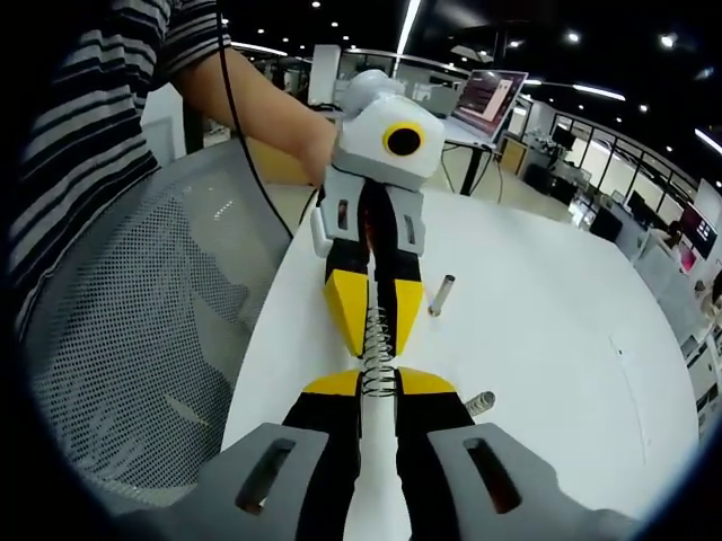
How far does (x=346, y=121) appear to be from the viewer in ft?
0.497

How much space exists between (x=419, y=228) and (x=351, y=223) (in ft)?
0.178

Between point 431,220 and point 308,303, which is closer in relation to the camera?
point 308,303

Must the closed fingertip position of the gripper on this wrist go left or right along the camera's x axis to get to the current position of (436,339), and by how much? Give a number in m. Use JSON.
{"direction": "right", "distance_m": 0.069}

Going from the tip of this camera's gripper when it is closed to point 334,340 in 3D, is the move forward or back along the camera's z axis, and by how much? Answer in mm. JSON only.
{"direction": "forward", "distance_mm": 111}

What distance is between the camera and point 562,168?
134.48 inches

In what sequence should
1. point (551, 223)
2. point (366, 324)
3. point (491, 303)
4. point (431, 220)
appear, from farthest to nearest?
1. point (551, 223)
2. point (431, 220)
3. point (491, 303)
4. point (366, 324)

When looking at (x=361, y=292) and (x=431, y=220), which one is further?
(x=431, y=220)

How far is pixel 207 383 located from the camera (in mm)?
177

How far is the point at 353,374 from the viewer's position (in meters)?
0.105

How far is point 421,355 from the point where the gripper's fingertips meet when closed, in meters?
0.122

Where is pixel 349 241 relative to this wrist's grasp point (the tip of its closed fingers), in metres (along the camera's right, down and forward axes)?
(-0.017, -0.078, 0.023)

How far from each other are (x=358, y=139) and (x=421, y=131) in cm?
4.3

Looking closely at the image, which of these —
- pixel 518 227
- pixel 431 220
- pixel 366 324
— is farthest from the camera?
pixel 518 227

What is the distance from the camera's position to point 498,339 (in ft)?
0.841

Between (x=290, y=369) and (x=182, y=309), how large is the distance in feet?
0.406

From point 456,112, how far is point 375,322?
0.879m

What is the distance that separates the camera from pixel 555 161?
343.1cm

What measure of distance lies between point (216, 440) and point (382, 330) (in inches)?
8.42

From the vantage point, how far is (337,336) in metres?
0.241

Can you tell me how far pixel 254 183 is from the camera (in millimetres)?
285

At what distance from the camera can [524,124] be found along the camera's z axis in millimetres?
4070

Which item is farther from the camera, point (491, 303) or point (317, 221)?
point (491, 303)

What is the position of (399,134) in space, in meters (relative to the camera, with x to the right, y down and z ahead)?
(0.020, -0.089, 0.142)

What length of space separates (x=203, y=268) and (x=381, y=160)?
8.14 inches

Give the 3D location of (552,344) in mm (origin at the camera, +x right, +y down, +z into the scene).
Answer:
(258, 108, 253)

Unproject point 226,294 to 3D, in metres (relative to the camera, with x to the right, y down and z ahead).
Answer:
(-0.162, 0.030, 0.234)
